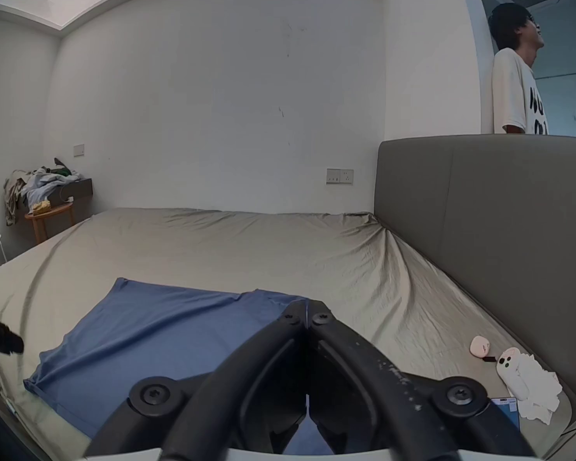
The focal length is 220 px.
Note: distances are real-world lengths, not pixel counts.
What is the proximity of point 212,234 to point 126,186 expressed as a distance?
98.6 centimetres

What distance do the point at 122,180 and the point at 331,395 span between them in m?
1.877

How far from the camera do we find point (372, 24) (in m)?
0.976

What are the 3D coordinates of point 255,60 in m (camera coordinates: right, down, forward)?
(-0.238, -1.057, 1.109)

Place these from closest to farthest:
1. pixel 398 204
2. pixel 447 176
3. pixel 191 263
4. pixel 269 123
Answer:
pixel 447 176 < pixel 191 263 < pixel 398 204 < pixel 269 123

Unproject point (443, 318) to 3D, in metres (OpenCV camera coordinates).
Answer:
(0.404, 0.248, 0.464)

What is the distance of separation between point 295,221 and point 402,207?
591 millimetres

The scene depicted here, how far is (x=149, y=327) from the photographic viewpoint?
0.447 meters

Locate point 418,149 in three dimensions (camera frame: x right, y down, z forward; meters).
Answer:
(0.555, -0.339, 0.785)

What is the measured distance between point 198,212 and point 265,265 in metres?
0.809

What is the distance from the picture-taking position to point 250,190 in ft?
4.553

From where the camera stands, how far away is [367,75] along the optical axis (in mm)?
1120

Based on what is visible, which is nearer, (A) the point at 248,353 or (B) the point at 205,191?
(A) the point at 248,353

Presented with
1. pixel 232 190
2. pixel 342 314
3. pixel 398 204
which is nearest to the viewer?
pixel 342 314

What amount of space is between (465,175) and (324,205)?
94.6 centimetres

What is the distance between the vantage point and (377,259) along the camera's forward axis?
81.4 cm

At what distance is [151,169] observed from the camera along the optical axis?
1.342 meters

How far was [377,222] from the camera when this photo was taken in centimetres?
127.0

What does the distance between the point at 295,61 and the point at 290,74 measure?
10.2cm

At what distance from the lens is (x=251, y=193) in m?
1.393

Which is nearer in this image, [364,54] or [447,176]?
[447,176]

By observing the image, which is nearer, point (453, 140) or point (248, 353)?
point (248, 353)

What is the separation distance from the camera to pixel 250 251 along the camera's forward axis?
2.915ft
